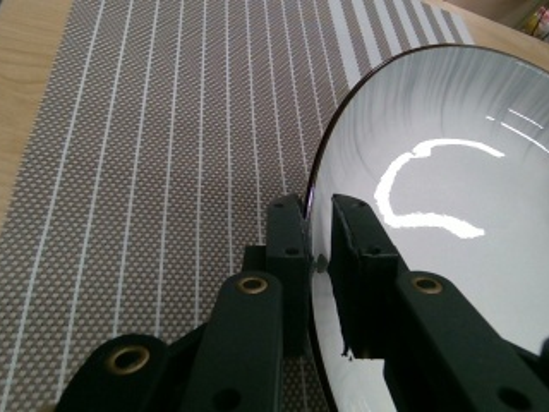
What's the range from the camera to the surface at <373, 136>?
The camera is 5.9 in from the surface at <373, 136>.
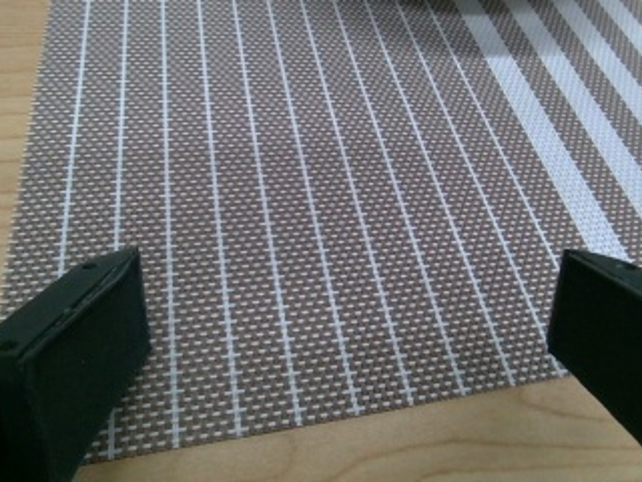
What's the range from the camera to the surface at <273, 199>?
The camera is 4.8 in from the surface at <273, 199>.
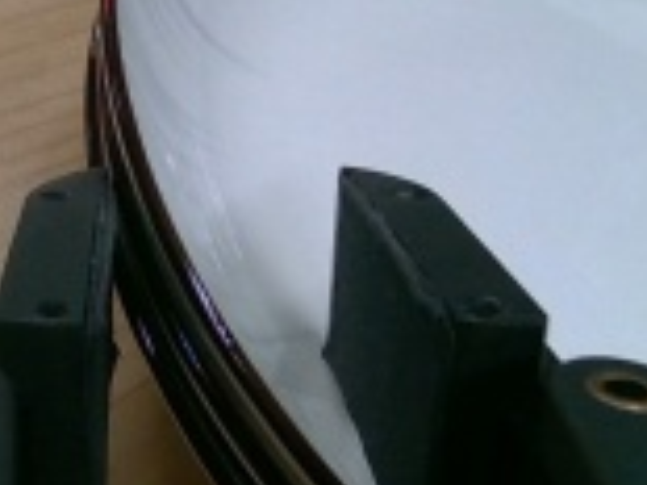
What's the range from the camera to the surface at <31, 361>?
The camera is 2.7 in from the surface at <31, 361>.
